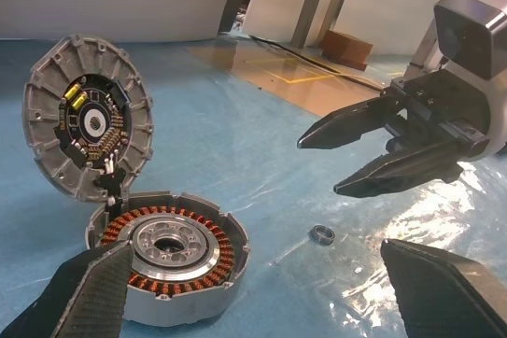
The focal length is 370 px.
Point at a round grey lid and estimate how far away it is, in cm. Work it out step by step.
Pixel: (87, 117)
Edges: (87, 36), (87, 201)
Span in the image = 201 - 36 = 165 px
True span: about 9.1 cm
Distance from the camera = focal length * true span / span in the image = 370 * 9.1 / 165 = 20.4 cm
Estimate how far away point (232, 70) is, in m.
0.715
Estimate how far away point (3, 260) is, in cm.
22.1
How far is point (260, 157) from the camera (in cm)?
42.3
